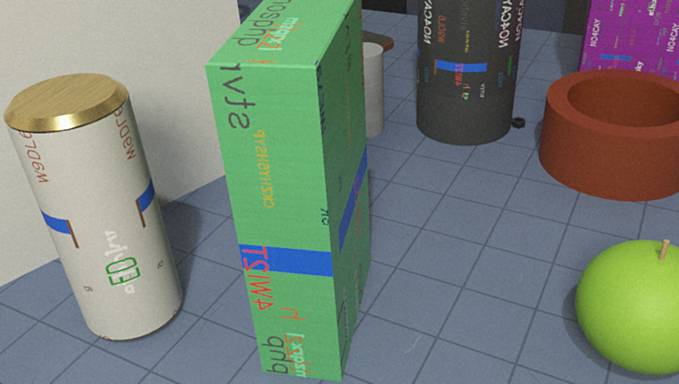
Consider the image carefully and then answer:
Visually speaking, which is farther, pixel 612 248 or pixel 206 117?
pixel 206 117

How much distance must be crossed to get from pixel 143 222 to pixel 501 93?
0.918 ft

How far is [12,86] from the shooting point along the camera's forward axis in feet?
1.111

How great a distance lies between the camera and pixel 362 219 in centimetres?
33.3

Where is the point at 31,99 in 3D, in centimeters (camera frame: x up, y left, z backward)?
(4.1, 13.5, -27.6)

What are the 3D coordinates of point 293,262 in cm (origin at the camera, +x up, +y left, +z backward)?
(-3.0, 1.9, -26.6)

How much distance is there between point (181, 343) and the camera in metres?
0.333

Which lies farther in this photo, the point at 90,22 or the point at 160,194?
the point at 160,194

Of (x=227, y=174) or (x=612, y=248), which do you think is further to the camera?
(x=612, y=248)

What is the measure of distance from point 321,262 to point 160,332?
0.127m

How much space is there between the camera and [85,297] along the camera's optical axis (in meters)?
0.317

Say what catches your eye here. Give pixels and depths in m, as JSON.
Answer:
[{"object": "box", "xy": [298, 176], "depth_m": 0.240}]

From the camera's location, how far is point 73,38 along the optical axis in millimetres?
351

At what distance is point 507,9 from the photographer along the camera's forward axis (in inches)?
16.75

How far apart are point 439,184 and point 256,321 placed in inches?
7.69

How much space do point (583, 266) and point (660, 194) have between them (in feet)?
0.302

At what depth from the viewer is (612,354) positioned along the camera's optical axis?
0.285 metres

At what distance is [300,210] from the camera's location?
249mm
